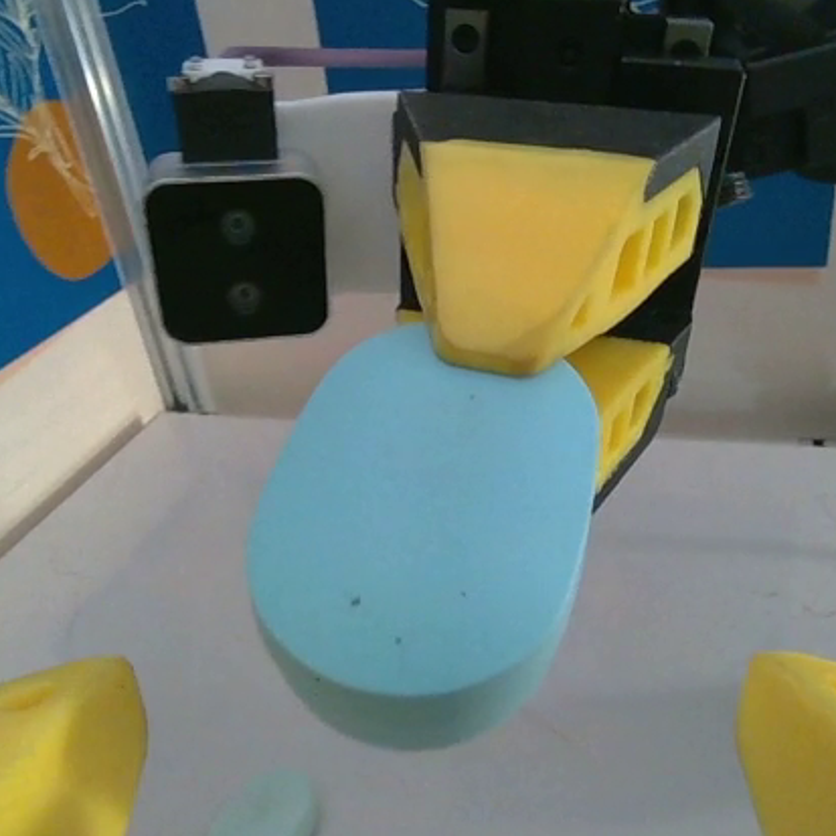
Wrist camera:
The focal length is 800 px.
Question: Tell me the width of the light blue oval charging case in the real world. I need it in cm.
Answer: 3.8 cm

